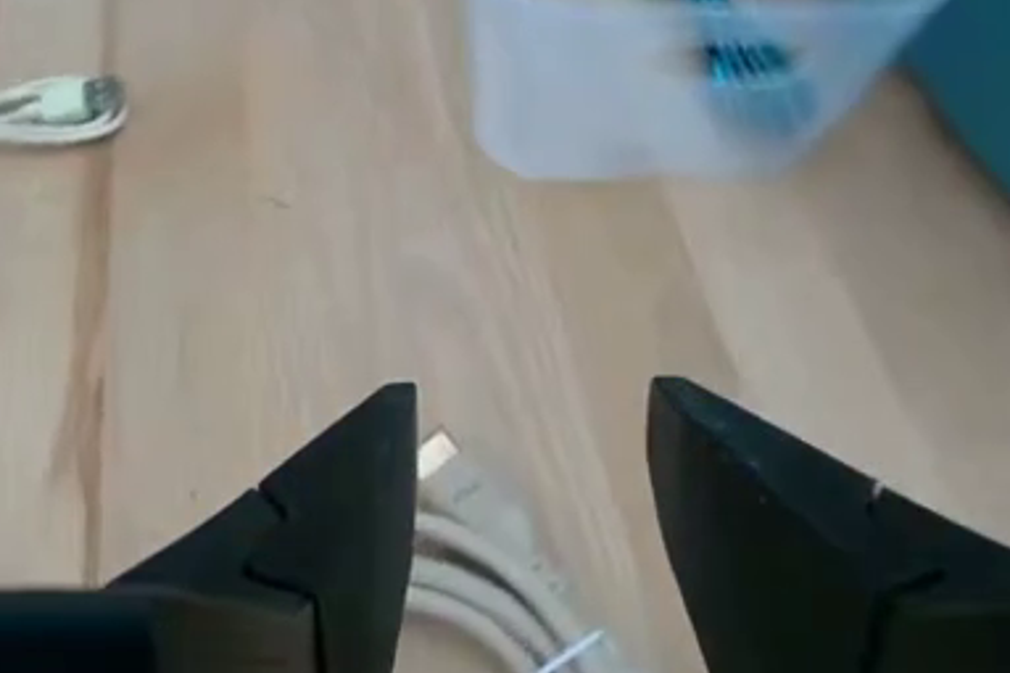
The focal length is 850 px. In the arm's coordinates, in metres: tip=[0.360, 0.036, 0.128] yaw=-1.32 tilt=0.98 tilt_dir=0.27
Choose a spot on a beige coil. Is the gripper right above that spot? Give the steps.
Beige coil: at (497, 563)
Going straight down, the gripper lands at: (502, 638)
Gap right in the image ≈ -0.001 m
Gap up in the image ≈ 0.019 m
Image right, in the arm's axes = (cos(yaw), sin(yaw)) = (cos(-1.32), sin(-1.32)) = (0.248, -0.969)
Image up, in the arm's axes = (-sin(yaw), cos(yaw)) = (0.969, 0.248)
Move = gap right * image right + gap up * image up = -0.001 * (0.248, -0.969) + 0.019 * (0.969, 0.248) = (0.018, 0.006) m
Goal = tip + move = (0.360, 0.036) + (0.018, 0.006) = (0.378, 0.042) m
Distance to move = sqrt(0.018^2 + 0.006^2) = 0.019 m
Lined up (within 0.02 m)? 0.019 < 0.02, so yes
